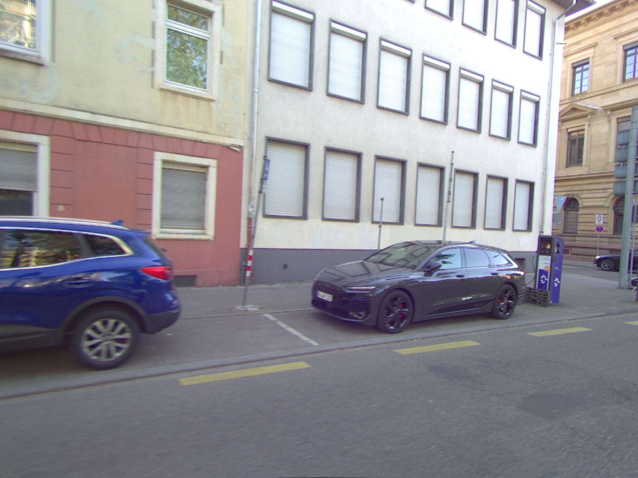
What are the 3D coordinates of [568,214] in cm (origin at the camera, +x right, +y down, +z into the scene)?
(1818, -171, 2838)

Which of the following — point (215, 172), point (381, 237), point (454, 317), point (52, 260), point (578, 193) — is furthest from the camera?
point (578, 193)

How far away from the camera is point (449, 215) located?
556 inches

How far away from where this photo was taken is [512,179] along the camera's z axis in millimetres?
15893

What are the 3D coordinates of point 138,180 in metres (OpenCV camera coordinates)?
(-3.99, -1.25, 8.76)

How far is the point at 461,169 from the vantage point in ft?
47.4

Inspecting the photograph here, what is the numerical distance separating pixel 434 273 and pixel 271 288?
4203mm

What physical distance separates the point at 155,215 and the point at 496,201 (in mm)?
12782

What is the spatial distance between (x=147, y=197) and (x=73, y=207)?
1.43 meters

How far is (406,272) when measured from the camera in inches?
266

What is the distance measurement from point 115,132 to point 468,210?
1198cm

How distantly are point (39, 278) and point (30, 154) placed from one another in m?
5.10

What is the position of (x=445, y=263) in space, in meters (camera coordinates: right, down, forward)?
(2.60, 0.49, 8.05)

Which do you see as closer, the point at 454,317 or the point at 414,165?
the point at 454,317

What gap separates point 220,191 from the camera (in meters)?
9.82

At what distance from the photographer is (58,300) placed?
4.17 meters

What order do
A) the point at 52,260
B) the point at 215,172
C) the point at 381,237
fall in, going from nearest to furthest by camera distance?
the point at 52,260 → the point at 215,172 → the point at 381,237

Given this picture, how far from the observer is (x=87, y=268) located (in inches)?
171

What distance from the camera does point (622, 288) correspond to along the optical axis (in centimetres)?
1253

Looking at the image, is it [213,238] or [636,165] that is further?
[636,165]

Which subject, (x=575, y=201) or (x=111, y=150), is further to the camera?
(x=575, y=201)

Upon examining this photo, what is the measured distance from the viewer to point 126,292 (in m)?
4.52

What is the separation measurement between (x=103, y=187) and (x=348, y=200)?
656cm
